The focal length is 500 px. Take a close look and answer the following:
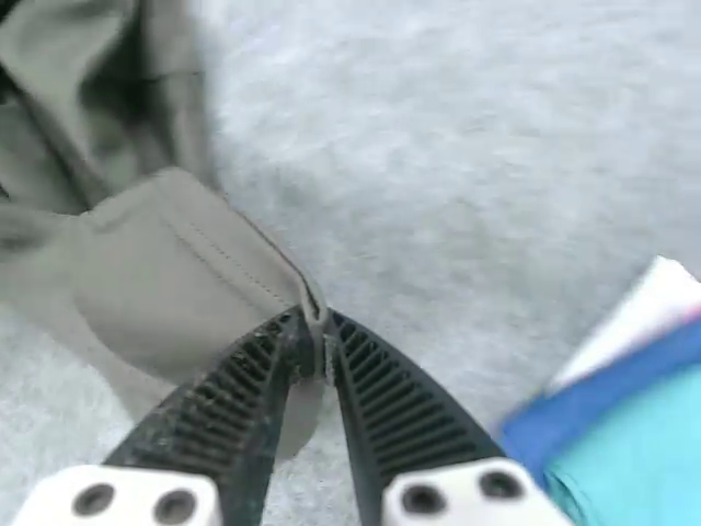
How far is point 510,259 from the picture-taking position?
255mm

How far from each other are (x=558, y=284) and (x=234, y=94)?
0.187m

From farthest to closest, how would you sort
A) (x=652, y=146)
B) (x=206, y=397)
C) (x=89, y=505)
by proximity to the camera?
(x=652, y=146)
(x=206, y=397)
(x=89, y=505)

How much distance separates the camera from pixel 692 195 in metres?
0.255

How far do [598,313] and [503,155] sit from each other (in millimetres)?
100

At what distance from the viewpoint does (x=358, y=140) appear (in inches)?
9.36

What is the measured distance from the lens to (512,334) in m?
0.264

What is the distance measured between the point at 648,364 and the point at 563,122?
0.120 m

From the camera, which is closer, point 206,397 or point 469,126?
point 206,397

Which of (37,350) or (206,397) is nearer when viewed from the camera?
(206,397)

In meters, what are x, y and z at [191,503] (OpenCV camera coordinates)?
(-0.023, 0.036, 0.073)

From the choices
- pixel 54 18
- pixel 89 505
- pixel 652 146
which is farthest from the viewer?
pixel 652 146

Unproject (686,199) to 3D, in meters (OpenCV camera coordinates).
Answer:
(0.175, -0.030, 0.255)

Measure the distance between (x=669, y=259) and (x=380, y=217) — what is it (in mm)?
153

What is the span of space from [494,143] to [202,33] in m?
0.145

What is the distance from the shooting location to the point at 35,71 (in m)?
0.204

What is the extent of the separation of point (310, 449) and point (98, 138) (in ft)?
0.614

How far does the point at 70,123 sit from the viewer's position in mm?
206

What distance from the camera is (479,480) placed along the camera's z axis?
7.7 centimetres

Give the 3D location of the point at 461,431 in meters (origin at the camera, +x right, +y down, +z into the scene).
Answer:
(0.022, 0.032, 0.092)

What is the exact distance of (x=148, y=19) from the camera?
221 millimetres

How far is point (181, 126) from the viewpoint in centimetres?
23.0

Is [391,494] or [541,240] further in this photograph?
[541,240]
